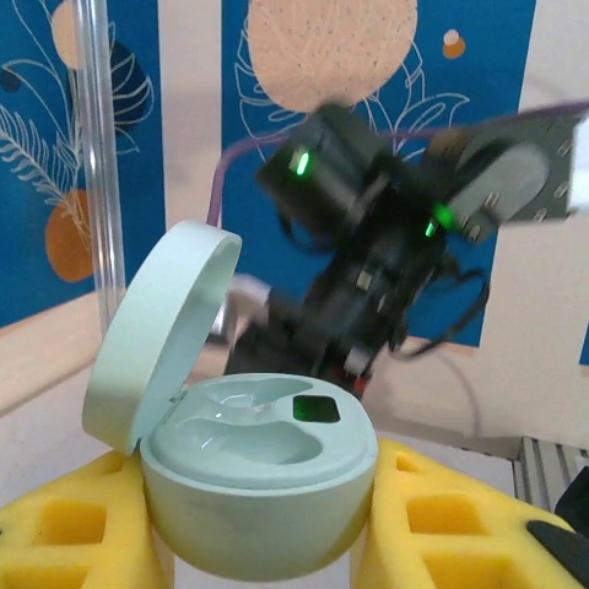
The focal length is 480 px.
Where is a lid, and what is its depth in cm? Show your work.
Position in the image: (162, 322)
Endpoints: (106, 442), (208, 226)
Apparent size = sqrt((208 - 106)^2 + (442 - 226)^2) = 239 px
True size: about 3.9 cm
Depth = focal length * true size / apparent size = 480 * 3.9 / 239 = 7.8 cm
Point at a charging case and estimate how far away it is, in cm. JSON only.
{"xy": [260, 460], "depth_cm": 7.0}
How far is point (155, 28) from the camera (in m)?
0.759
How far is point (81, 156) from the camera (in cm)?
83.7
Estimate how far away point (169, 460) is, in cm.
6.9
